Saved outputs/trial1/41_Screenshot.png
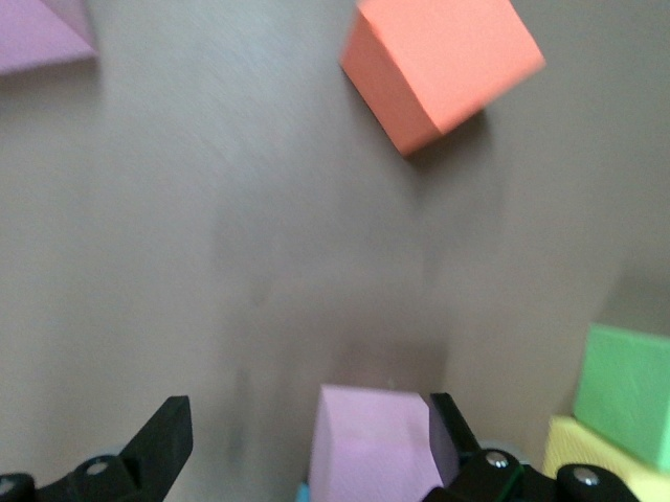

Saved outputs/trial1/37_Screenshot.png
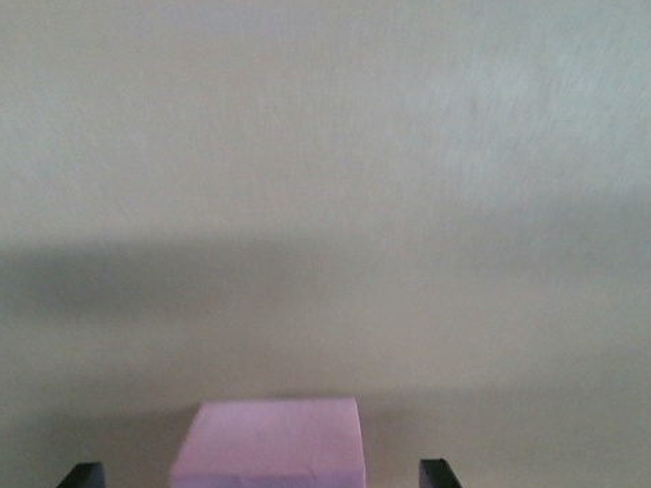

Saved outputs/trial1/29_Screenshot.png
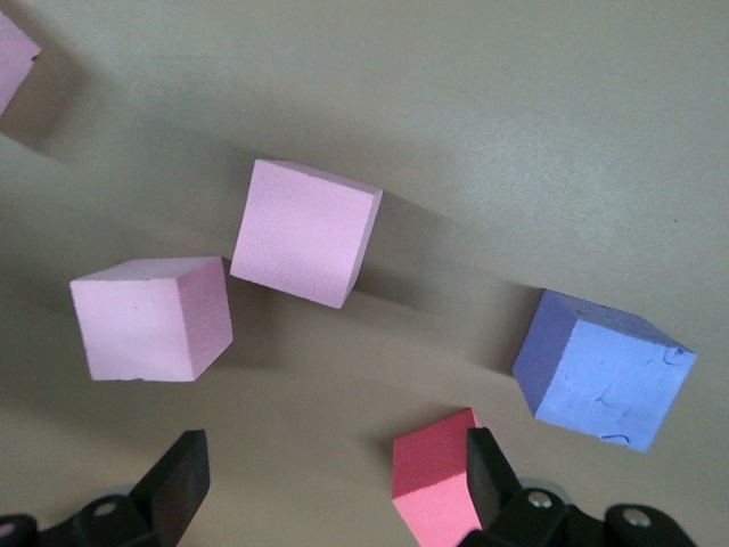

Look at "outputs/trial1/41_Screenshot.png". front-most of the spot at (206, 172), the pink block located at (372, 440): the pink block located at (372, 440)
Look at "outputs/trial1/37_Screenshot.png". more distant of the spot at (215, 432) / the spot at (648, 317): the spot at (648, 317)
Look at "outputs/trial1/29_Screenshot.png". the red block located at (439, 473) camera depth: 10 in
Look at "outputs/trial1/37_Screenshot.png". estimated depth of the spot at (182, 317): 8 in
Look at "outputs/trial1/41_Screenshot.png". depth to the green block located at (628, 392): 9 in
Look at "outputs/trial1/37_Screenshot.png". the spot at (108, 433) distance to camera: 8 in
